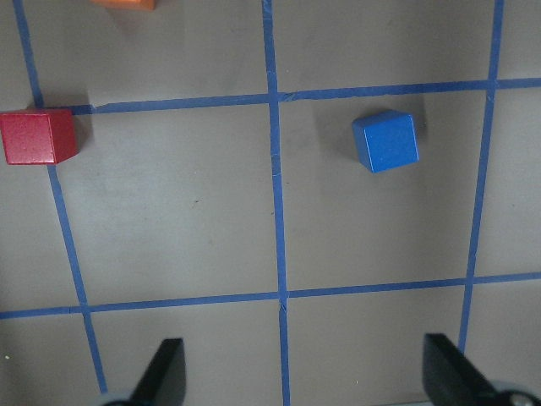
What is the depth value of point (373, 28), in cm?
Approximately 40.3 cm
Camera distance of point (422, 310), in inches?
Approximately 20.1 in
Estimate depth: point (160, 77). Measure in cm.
Approximately 40.8 cm
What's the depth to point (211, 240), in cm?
Approximately 46.7 cm
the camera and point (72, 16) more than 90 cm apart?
No
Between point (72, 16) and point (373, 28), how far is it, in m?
Approximately 0.302 m
